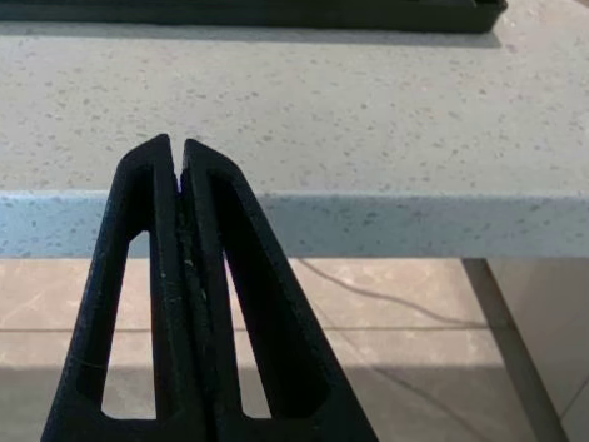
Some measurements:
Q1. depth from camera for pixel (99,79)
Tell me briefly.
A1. Seen from the camera, pixel (99,79) lies at a depth of 396 mm.

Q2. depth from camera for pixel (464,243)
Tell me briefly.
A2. Seen from the camera, pixel (464,243) lies at a depth of 390 mm.

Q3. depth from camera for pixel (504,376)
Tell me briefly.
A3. Seen from the camera, pixel (504,376) lies at a depth of 1484 mm.

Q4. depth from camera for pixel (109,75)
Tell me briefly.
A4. Seen from the camera, pixel (109,75) lies at a depth of 399 mm.

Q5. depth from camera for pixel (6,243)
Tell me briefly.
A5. Seen from the camera, pixel (6,243) lies at a depth of 340 mm.

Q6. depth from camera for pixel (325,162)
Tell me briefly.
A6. Seen from the camera, pixel (325,162) lies at a depth of 376 mm.

